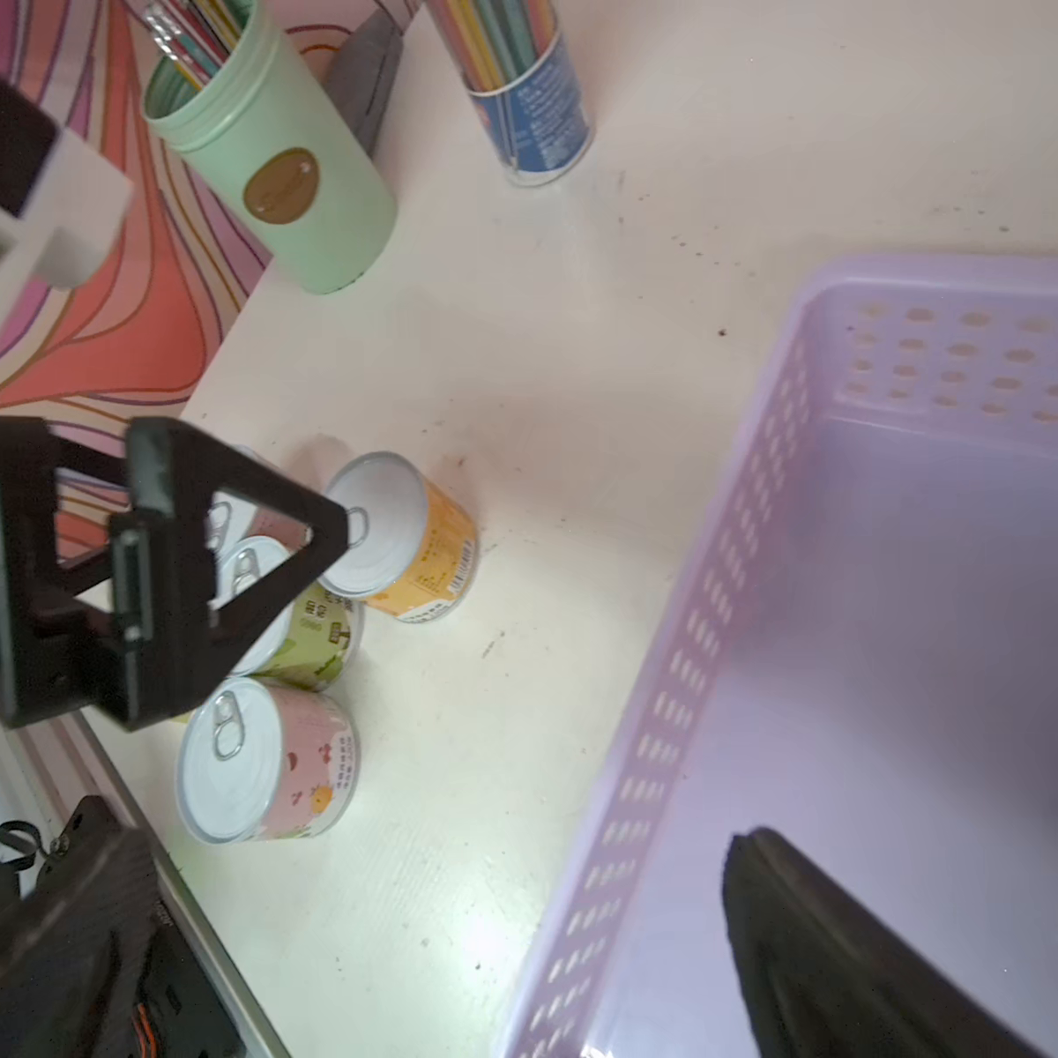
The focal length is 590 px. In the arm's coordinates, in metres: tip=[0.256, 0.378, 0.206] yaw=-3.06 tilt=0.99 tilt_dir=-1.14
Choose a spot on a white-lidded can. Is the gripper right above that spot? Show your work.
White-lidded can: at (268, 758)
Spot straight below the gripper: (661, 845)
Error right in the picture: about -0.171 m
Error up in the picture: about 0.033 m
Picture right, in the arm's axes = (cos(yaw), sin(yaw)) = (cos(-3.06), sin(-3.06)) = (-0.997, -0.082)
Picture up, in the arm's axes = (-sin(yaw), cos(yaw)) = (0.082, -0.997)
Move = error right * picture right + error up * picture up = -0.171 * (-0.997, -0.082) + 0.033 * (0.082, -0.997) = (0.173, -0.019) m
New position = tip + move = (0.256, 0.378) + (0.173, -0.019) = (0.429, 0.359) m
Distance to move = sqrt(0.173^2 + (-0.019)^2) = 0.174 m
Lined up (within 0.02 m)? 0.174 >= 0.02, so no
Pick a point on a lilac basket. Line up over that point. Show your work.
Lilac basket: at (973, 670)
Spot straight below the gripper: (661, 845)
Error right in the picture: about 0.122 m
Error up in the picture: about 0.057 m
Picture right, in the arm's axes = (cos(yaw), sin(yaw)) = (cos(-3.06), sin(-3.06)) = (-0.997, -0.082)
Picture up, in the arm's axes = (-sin(yaw), cos(yaw)) = (0.082, -0.997)
Move = error right * picture right + error up * picture up = 0.122 * (-0.997, -0.082) + 0.057 * (0.082, -0.997) = (-0.117, -0.067) m
New position = tip + move = (0.256, 0.378) + (-0.117, -0.067) = (0.139, 0.311) m
Distance to move = sqrt((-0.117)^2 + (-0.067)^2) = 0.135 m
Already lined up (within 0.02 m)? 0.135 >= 0.02, so no
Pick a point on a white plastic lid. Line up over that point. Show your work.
White plastic lid: at (380, 487)
Spot straight below the gripper: (661, 845)
Error right in the picture: about -0.112 m
Error up in the picture: about 0.159 m
Picture right, in the arm's axes = (cos(yaw), sin(yaw)) = (cos(-3.06), sin(-3.06)) = (-0.997, -0.082)
Picture up, in the arm's axes = (-sin(yaw), cos(yaw)) = (0.082, -0.997)
Move = error right * picture right + error up * picture up = -0.112 * (-0.997, -0.082) + 0.159 * (0.082, -0.997) = (0.125, -0.149) m
New position = tip + move = (0.256, 0.378) + (0.125, -0.149) = (0.381, 0.229) m
Distance to move = sqrt(0.125^2 + (-0.149)^2) = 0.194 m
Already lined up (within 0.02 m)? 0.194 >= 0.02, so no
